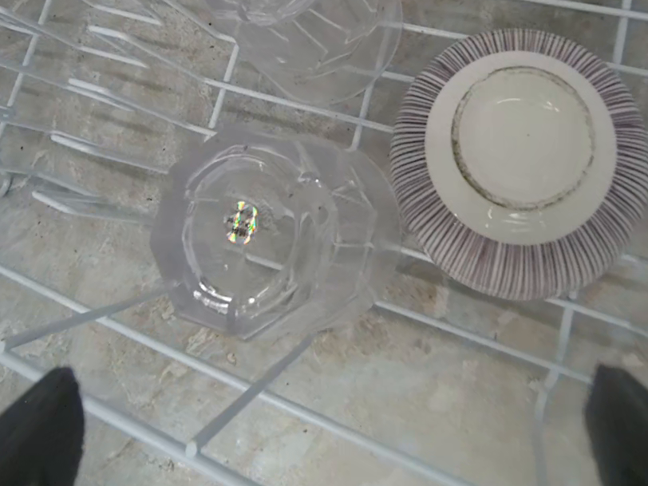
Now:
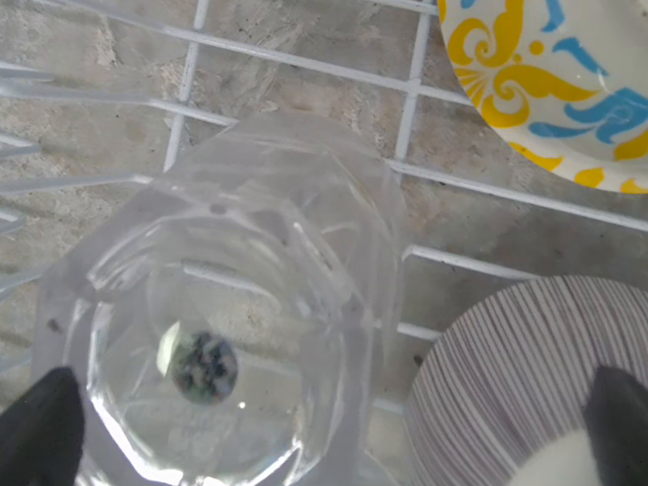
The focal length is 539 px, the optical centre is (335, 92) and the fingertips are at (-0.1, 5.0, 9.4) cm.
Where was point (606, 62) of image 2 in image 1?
out of view
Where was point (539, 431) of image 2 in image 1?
[456, 98]
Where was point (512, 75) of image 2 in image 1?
out of view
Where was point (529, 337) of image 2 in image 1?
[464, 62]
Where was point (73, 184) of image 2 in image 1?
[193, 27]
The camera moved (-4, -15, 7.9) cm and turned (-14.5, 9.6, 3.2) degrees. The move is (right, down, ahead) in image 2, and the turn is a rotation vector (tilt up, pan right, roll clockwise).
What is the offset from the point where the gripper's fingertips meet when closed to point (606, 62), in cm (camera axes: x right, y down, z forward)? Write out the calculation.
Same point in image 1: out of view, so can't triangulate
Depth ≈ 13.0 cm
Right of the camera = (x - centre x) * depth / focal length = (606 - 335) * 13.0 / 539 = 6.5 cm
Down from the camera = (y - centre y) * depth / focal length = (62 - 92) * 13.0 / 539 = -0.7 cm
From the fingertips = (right, down, depth) - fingertips = (6.5, -0.7, 13.0) - (-0.1, 5.0, 9.4) = (6.6, -5.7, 3.6) cm
Between the fingers? no
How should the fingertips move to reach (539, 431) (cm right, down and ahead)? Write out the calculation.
Same point in image 1: (456, 98)
Lens distortion: small
With the camera's turn undone = (456, 98) rotated by (14.5, -9.6, -3.2) degrees = (362, -44)
Disparity in y = -44 - 431 = -475 px
Pixels from centre = -44 - 92 = -136 px
Depth = (focal length * move down - pixels from centre * move ahead) / disparity = (539 * (-15) - (-136) * 7.9) / (-475) = (-8085 - (-1074.4)) / (-475) = -7010.6 / (-475) = 14.8 cm
Right of the camera ≈ 5.7 cm
Down from the camera ≈ 8.8 cm
From the fingertips = (right, down, depth) - fingertips = (5.7, 8.8, 14.8) - (-0.1, 5.0, 9.4) = (5.8, 3.8, 5.4) cm
Between the fingers? no
